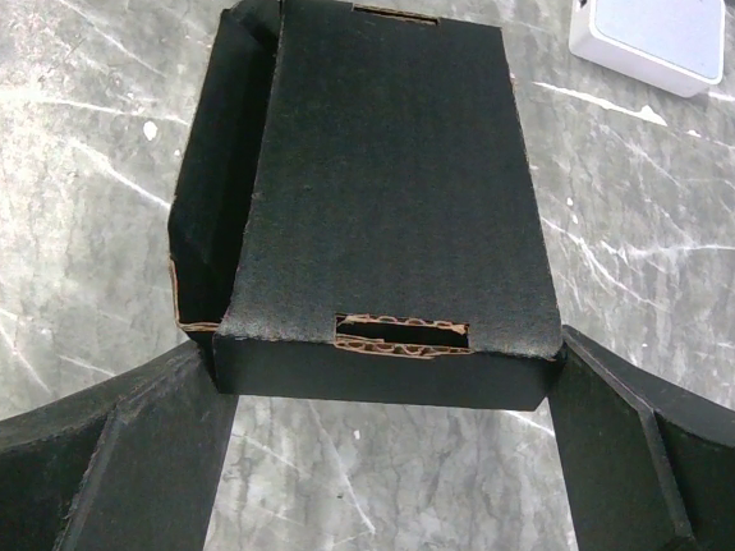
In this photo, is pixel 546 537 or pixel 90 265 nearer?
pixel 90 265

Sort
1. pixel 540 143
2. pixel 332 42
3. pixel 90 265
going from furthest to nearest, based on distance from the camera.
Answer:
pixel 540 143
pixel 90 265
pixel 332 42

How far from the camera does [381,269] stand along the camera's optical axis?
0.420ft

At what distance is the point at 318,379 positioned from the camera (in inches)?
5.01

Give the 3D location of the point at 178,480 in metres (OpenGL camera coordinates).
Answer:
(-0.036, -0.039, -0.110)

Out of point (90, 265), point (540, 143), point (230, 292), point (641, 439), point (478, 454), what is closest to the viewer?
point (641, 439)

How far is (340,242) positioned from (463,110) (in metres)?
0.064

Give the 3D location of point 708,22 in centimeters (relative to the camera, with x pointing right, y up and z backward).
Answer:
(22.3, 16.6, -33.9)

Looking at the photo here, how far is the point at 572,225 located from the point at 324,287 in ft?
0.776

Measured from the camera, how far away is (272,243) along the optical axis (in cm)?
12.8

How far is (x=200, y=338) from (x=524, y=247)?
79 millimetres

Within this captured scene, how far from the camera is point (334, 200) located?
0.451 ft

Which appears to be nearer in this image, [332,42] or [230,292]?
[230,292]

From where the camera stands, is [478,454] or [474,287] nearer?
[474,287]

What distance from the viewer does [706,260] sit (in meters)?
0.342

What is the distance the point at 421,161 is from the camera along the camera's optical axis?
0.149 m

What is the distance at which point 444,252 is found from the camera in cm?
13.3

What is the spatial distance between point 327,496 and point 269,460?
33 mm

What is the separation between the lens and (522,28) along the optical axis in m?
0.327

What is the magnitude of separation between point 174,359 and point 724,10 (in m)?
0.407

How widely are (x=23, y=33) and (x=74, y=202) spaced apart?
0.258ft

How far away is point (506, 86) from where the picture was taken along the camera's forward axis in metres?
0.174

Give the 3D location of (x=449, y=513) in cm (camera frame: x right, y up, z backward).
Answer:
(4.1, -12.0, -27.7)
